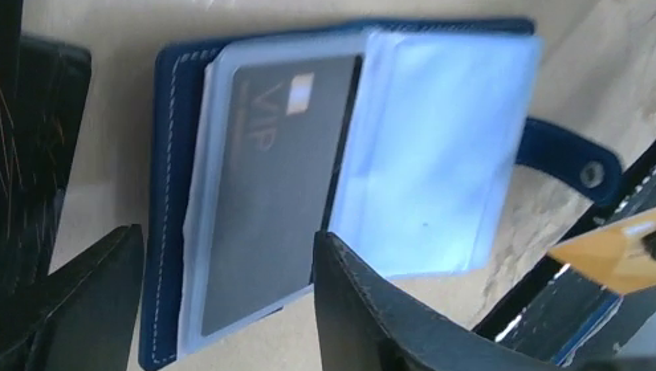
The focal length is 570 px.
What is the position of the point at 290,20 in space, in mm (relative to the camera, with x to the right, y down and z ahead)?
(-11, -49, 167)

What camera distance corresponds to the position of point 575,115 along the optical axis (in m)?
0.268

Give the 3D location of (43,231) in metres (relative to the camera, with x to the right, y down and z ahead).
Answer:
(-0.078, 0.013, 0.148)

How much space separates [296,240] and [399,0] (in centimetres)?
8.5

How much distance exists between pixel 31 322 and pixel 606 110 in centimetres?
26.9

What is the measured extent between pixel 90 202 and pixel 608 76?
0.752 feet

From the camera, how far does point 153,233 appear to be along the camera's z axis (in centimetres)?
14.7

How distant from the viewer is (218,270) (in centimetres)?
16.4

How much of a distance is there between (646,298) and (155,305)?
328 mm

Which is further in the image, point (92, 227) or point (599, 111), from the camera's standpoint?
point (599, 111)

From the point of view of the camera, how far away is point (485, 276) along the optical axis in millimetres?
287

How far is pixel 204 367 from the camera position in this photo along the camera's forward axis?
0.212 metres

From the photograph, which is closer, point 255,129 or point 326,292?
point 326,292

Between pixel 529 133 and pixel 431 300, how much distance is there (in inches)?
3.42

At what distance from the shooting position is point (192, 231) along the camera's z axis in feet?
0.494

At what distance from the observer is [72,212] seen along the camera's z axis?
0.156 meters

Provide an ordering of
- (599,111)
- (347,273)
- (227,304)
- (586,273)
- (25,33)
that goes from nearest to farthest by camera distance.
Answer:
(347,273) → (25,33) → (227,304) → (586,273) → (599,111)

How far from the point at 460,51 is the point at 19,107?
13.5 cm

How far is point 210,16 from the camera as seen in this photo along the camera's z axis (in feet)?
0.502

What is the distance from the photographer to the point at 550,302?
32.4 cm

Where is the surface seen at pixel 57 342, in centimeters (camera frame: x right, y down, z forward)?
(-3.8, 2.2, 7.7)

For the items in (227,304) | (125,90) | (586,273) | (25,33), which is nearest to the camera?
(25,33)

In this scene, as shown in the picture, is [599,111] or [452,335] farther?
[599,111]
